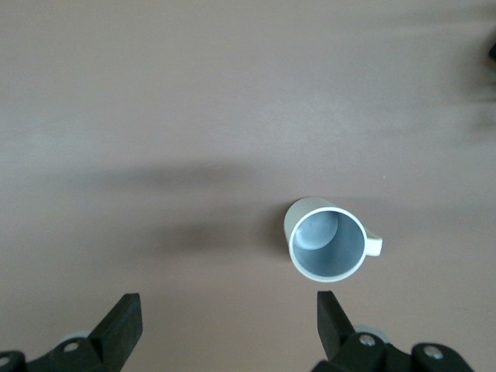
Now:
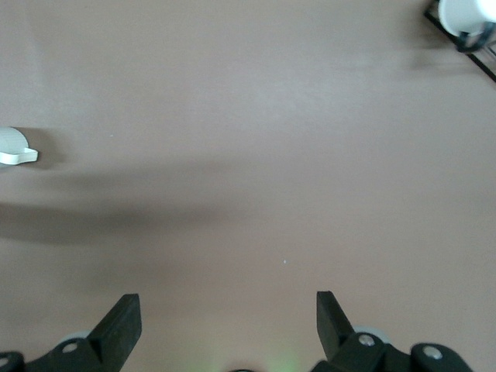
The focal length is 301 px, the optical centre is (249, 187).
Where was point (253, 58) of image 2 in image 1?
[242, 120]
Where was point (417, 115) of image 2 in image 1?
[482, 196]
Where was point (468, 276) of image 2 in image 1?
out of view
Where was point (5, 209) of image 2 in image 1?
out of view
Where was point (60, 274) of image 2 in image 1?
out of view
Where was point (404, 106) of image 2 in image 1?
[462, 183]
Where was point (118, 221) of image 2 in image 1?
hidden
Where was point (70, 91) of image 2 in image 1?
out of view
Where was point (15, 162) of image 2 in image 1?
out of view
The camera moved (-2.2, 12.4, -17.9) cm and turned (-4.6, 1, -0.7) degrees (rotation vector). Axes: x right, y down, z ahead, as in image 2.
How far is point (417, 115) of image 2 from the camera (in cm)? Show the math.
In image 1: (482, 196)
Lens distortion: small
Corrected for the turn = (482, 196) rotated by (4.6, -1, 0.7) degrees = (474, 175)
Shift in y = 175 - 115 = 60 px
Pixels from centre = 175 - 187 = -12 px
Depth = (focal length * move down - pixels from centre * move ahead) / shift = (301 * 12.4 - (-12) * (-17.9)) / 60 = (3732.4 - 214.8) / 60 = 3517.6 / 60 = 58.6 cm
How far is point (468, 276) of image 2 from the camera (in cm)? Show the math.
In image 1: out of view, so can't triangulate
Depth by eye ~ 66.3 cm
